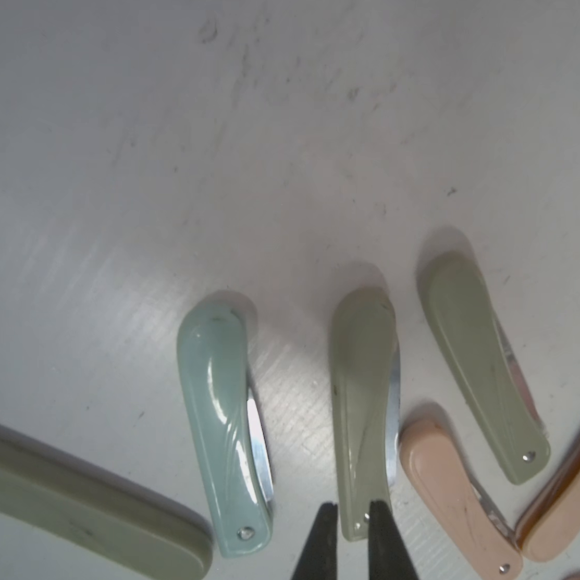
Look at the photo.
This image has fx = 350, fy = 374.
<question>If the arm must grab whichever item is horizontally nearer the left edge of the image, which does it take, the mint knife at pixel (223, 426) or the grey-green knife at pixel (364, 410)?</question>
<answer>The mint knife.</answer>
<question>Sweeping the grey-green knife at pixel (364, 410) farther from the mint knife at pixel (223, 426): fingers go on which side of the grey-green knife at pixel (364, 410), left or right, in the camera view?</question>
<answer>Left.</answer>
